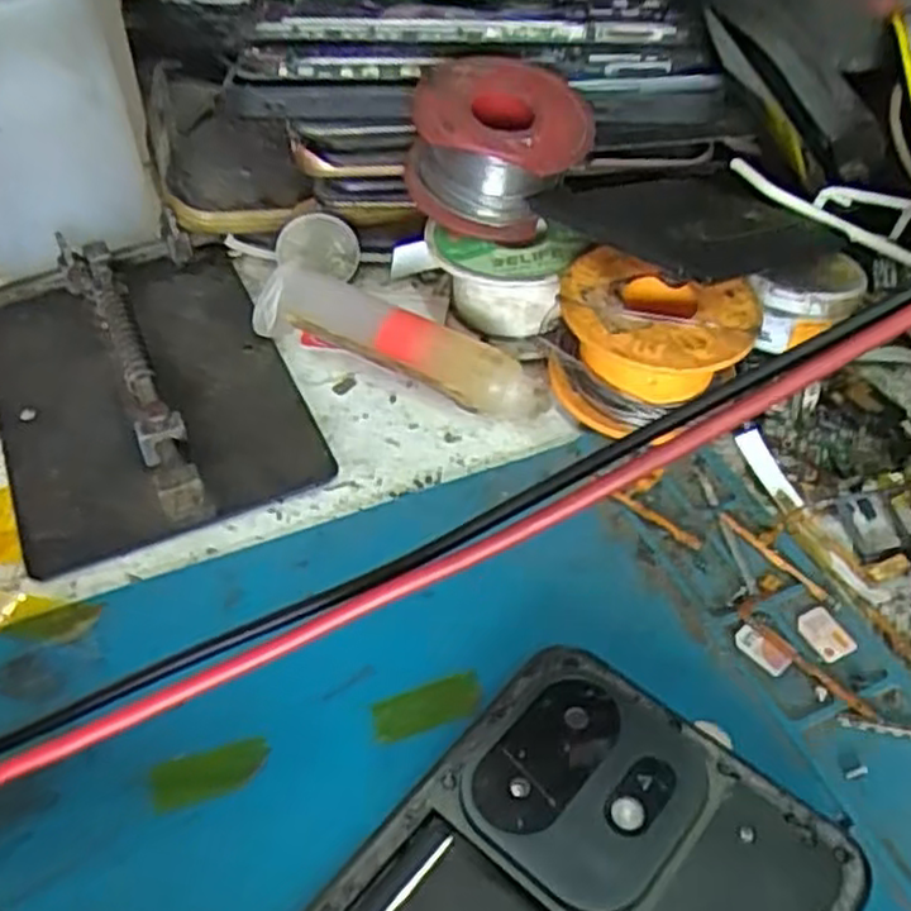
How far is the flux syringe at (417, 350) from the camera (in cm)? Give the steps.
Endpoints: (258, 294), (547, 398)
Physical span ≈ 8.9 cm
Span in the image = √((547 − 258)² + (398 − 294)²) = 307 px
Focal length ≈ 900 px
Distance from the camera = focal length × physical span / span in the image = 900 × 8.9 / 307 = 26.1 cm
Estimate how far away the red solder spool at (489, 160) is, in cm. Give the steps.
Endpoints: (409, 150), (592, 150)
Physical span ≈ 5.4 cm
Span in the image = 592 − 409 = 183 px
Distance from the camera = focal length × physical span / span in the image = 900 × 5.4 / 183 = 26.6 cm
